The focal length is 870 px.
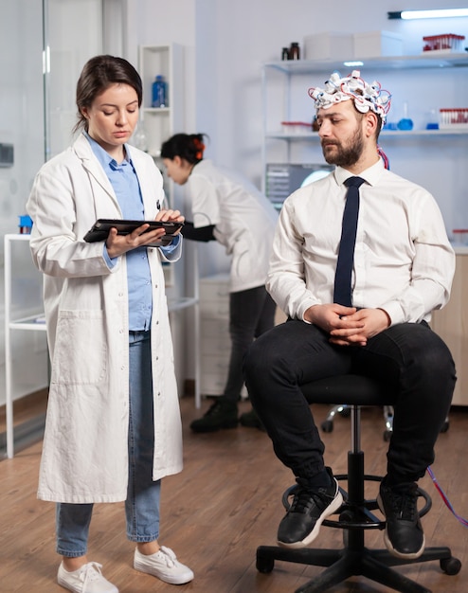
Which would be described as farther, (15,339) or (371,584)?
(15,339)

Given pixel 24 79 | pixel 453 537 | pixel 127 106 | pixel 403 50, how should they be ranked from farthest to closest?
pixel 403 50, pixel 24 79, pixel 453 537, pixel 127 106

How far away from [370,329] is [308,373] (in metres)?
0.18

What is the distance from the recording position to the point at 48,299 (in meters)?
2.26

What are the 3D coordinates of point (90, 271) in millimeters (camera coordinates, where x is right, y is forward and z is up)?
(-343, 2092, 60)

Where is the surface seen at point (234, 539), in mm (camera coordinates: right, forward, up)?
(1, 2666, -741)

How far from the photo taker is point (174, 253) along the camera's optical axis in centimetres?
236

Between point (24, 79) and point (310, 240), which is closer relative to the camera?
point (310, 240)

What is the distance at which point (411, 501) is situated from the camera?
208 centimetres

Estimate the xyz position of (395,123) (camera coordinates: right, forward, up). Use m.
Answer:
(0.84, 4.56, 0.90)

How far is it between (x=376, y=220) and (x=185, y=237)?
1865 mm

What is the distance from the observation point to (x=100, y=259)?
81.4 inches

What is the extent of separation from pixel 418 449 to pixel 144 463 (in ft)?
2.40

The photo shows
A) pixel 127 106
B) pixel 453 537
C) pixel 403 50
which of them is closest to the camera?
pixel 127 106

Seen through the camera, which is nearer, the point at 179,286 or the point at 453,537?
the point at 453,537

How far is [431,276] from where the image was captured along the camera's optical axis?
2.20m

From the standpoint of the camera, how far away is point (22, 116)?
3.72 meters

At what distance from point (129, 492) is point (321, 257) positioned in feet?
2.67

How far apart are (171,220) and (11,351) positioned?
1813 millimetres

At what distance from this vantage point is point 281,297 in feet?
7.49

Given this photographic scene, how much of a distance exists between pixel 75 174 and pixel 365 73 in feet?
9.67

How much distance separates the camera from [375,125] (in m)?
2.30

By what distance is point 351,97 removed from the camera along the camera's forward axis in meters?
2.26
